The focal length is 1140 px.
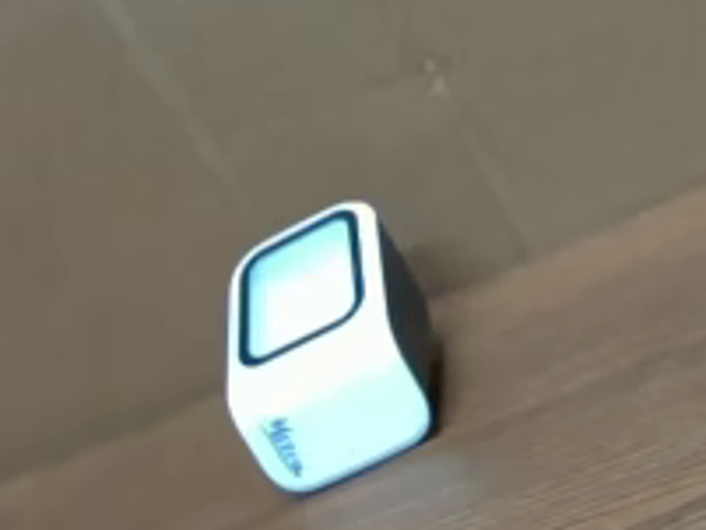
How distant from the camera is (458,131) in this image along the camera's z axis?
0.644 meters

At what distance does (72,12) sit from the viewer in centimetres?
66.9

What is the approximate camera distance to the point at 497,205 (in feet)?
2.164

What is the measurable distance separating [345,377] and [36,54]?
29.1cm

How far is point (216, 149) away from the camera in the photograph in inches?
27.08

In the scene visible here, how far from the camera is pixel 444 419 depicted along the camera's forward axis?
552mm

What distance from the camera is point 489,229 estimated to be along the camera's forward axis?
668 mm

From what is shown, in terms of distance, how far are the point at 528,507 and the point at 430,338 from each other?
0.542 feet

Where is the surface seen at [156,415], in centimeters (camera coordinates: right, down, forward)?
(-12.8, 10.2, 78.8)

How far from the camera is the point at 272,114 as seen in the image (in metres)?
0.667

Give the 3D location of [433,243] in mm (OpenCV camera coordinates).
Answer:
(51, -12, 681)

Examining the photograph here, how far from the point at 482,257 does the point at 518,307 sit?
2.82 inches

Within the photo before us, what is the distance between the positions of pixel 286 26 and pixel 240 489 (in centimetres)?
25.3

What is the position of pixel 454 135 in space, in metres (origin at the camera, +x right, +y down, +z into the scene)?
(0.060, -0.073, 0.645)

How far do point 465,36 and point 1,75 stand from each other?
0.905 ft

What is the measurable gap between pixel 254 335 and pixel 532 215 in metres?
0.181

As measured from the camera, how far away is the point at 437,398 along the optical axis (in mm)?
575

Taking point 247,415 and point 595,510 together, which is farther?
point 247,415

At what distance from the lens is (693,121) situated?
60.5cm
